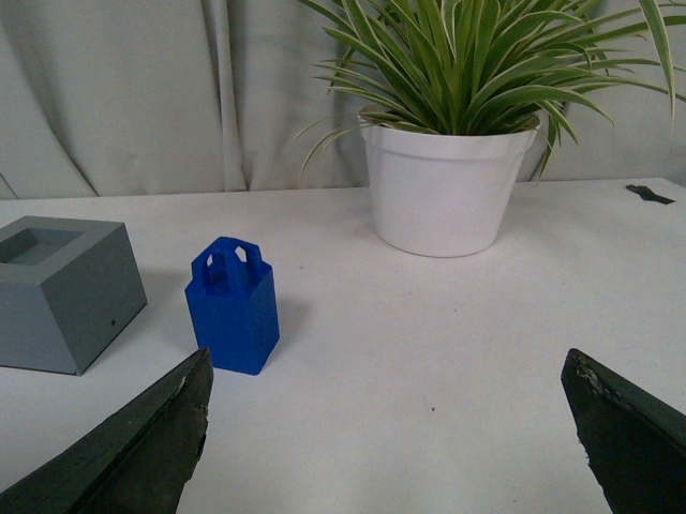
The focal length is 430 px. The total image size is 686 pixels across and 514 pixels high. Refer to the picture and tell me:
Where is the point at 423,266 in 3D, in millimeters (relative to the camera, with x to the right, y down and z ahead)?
(82, 4, 434)

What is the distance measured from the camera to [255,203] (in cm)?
58.3

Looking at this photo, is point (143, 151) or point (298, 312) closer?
point (298, 312)

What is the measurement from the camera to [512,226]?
0.51m

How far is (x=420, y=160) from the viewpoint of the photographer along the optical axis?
0.38 metres

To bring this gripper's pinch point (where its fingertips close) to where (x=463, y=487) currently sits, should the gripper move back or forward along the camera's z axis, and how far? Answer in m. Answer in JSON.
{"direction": "forward", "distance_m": 0.130}

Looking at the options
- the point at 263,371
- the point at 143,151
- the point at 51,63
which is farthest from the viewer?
the point at 143,151

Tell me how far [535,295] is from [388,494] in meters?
0.24

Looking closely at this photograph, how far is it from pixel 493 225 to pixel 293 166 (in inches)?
11.32

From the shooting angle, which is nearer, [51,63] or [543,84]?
[543,84]

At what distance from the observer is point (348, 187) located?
626mm

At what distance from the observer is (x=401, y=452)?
0.25 meters

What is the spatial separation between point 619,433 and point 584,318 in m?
0.31

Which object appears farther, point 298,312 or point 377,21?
point 377,21

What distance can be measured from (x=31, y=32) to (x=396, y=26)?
0.40 meters

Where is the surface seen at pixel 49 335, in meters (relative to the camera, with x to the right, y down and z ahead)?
(-0.200, 0.050, 0.288)

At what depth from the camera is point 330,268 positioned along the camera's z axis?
43.5cm

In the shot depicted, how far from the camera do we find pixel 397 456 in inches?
9.76

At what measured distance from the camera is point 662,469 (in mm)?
72

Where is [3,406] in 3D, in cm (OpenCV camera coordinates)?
(-22.9, 9.7, 28.4)

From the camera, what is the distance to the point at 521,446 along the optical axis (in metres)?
0.25

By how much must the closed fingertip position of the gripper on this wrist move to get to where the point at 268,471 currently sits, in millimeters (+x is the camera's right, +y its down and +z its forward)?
(-51, 97, 141)

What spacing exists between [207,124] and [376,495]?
18.59 inches

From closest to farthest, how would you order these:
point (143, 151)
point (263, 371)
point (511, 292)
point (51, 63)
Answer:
1. point (263, 371)
2. point (511, 292)
3. point (51, 63)
4. point (143, 151)

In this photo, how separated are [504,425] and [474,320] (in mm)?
106

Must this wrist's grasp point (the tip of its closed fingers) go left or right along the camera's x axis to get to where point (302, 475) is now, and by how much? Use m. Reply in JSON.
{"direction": "left", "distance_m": 0.031}

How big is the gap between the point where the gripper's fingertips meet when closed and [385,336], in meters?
0.24
